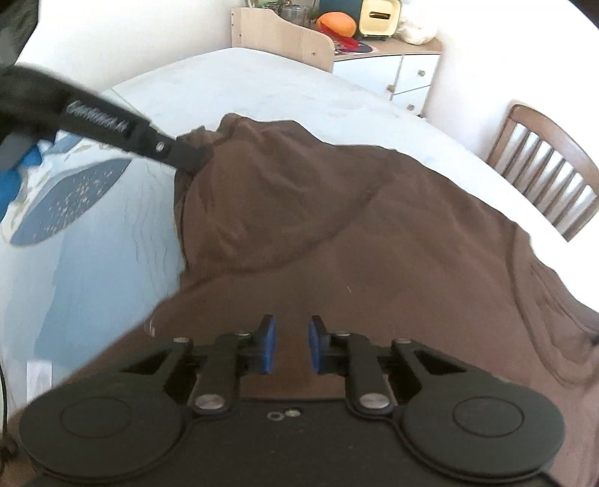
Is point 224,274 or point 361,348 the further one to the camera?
point 224,274

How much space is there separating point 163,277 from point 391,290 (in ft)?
0.541

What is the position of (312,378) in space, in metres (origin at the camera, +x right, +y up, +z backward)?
(0.006, -0.066, -0.150)

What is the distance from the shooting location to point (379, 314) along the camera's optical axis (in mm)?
183

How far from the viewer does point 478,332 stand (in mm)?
180

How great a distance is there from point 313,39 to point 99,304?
590 mm

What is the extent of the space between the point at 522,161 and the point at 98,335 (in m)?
1.034

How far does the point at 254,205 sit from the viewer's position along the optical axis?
0.732 ft

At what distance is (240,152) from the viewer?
0.251 m

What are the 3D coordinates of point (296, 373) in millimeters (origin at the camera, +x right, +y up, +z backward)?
(-3, -63, -152)

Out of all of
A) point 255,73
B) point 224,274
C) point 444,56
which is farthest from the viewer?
point 444,56

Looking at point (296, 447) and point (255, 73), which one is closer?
point (296, 447)

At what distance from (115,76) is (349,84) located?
554mm

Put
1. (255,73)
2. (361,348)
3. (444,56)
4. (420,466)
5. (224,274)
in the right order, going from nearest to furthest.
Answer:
(420,466) < (361,348) < (224,274) < (255,73) < (444,56)

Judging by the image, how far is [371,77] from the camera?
0.556 m

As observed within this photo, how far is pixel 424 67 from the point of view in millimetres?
633

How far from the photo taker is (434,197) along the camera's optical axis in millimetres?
254

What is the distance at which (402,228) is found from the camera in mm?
227

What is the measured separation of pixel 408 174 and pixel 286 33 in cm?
50.2

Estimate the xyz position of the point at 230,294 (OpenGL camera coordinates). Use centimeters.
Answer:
(-4.7, -2.1, -17.9)

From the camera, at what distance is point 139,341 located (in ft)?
0.463

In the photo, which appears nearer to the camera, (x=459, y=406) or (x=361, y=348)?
(x=459, y=406)

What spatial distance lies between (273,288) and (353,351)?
109 mm
